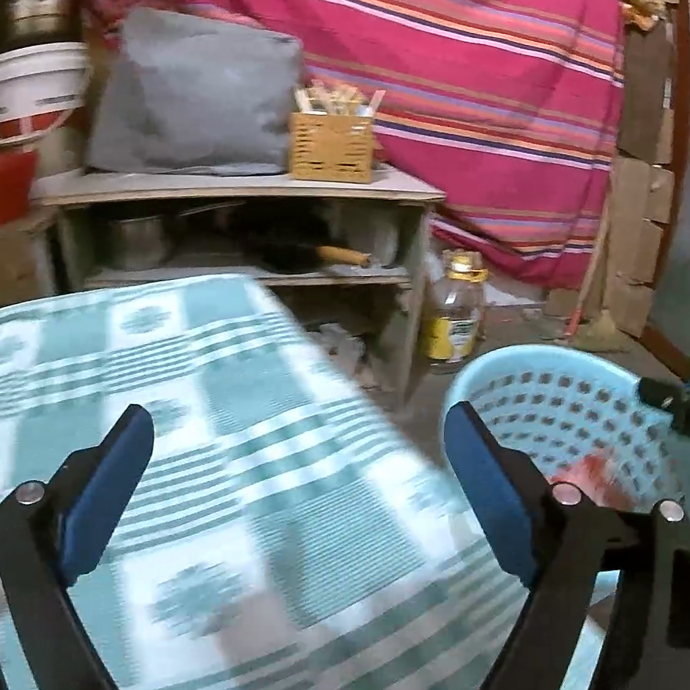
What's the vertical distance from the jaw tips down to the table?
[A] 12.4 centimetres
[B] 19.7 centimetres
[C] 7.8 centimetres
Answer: A
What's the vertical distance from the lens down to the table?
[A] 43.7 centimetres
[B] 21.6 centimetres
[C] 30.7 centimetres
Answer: B
